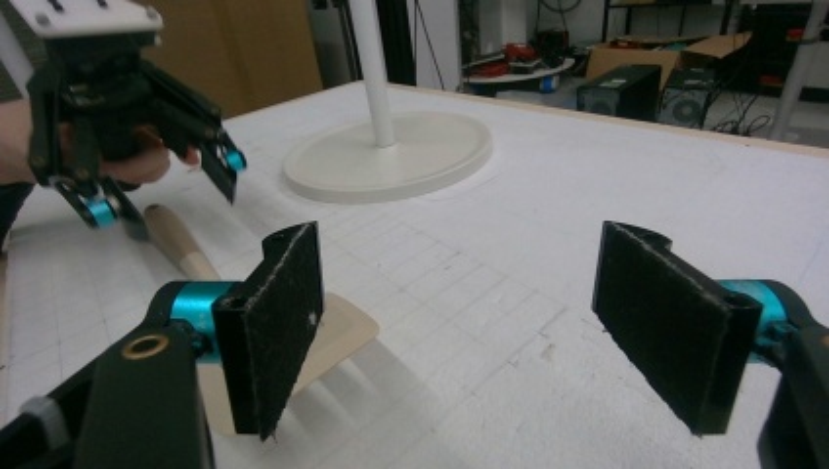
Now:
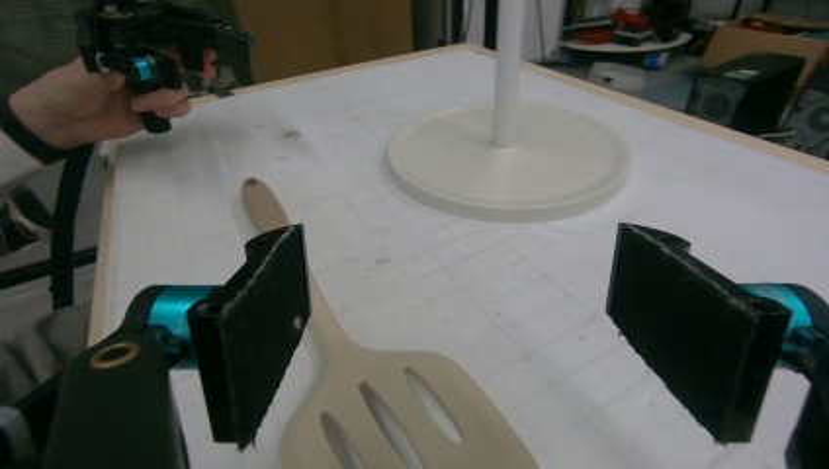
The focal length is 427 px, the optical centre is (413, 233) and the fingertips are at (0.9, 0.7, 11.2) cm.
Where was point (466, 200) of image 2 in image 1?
[353, 188]
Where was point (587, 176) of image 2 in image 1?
[455, 156]
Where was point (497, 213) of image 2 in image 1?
[379, 194]
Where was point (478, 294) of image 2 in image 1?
[362, 254]
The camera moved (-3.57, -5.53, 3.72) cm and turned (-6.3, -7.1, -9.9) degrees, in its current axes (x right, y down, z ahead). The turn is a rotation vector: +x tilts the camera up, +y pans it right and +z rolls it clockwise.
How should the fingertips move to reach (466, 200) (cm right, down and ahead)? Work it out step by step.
Same point in image 1: (353, 188)
Lens distortion: small
With the camera's turn undone = (353, 188) rotated by (6.3, 7.1, 9.9) degrees = (418, 135)
Disparity in y = 135 − 200 = -65 px
Pixels from centre = 135 − 233 = -98 px
Depth = (focal length × move down − pixels from centre × move ahead) ÷ disparity = (427 × (-5.53) − (-98) × 3.72) ÷ (-65) = (-2361.31 − (-364.56)) ÷ (-65) = -1996.75 ÷ (-65) = 30.7 cm
Right of the camera = (x − centre x) × depth ÷ focal length = (466 − 413) × 30.7 ÷ 427 = 3.8 cm
Down from the camera = (y − centre y) × depth ÷ focal length = (200 − 233) × 30.7 ÷ 427 = -2.4 cm
Offset = (right, down, depth) − fingertips = (3.8, -2.4, 30.7) − (0.9, 0.7, 11.2) = (2.9, -3.1, 19.5) cm
Would closing now pinch that exact spot? no
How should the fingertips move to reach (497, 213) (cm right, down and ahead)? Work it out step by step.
Same point in image 1: (379, 194)
Lens distortion: small
With the camera's turn undone = (379, 194) rotated by (6.3, 7.1, 9.9) degrees = (443, 145)
Disparity in y = 145 − 213 = -68 px
Pixels from centre = 145 − 233 = -88 px
Depth = (focal length × move down − pixels from centre × move ahead) ÷ disparity = (427 × (-5.53) − (-88) × 3.72) ÷ (-68) = (-2361.31 − (-327.36)) ÷ (-68) = -2033.95 ÷ (-68) = 29.9 cm
Right of the camera = (x − centre x) × depth ÷ focal length = (497 − 413) × 29.9 ÷ 427 = 5.9 cm
Down from the camera = (y − centre y) × depth ÷ focal length = (213 − 233) × 29.9 ÷ 427 = -1.4 cm
Offset = (right, down, depth) − fingertips = (5.9, -1.4, 29.9) − (0.9, 0.7, 11.2) = (5.0, -2.1, 18.7) cm
Would closing now pinch that exact spot? no
